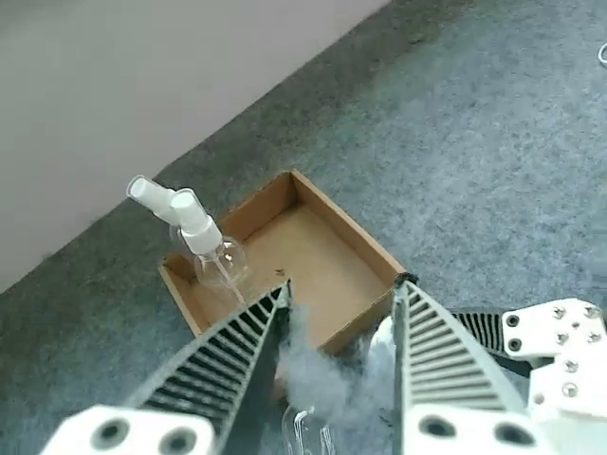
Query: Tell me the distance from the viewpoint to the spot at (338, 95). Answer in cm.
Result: 50.5 cm
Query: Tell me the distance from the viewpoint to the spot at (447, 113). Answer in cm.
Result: 44.3 cm
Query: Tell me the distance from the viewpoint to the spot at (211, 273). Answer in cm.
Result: 30.2 cm
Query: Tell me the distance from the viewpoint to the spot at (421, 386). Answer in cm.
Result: 8.7 cm
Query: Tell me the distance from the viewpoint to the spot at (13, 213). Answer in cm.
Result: 43.0 cm
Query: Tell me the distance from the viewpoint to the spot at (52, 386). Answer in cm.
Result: 38.5 cm
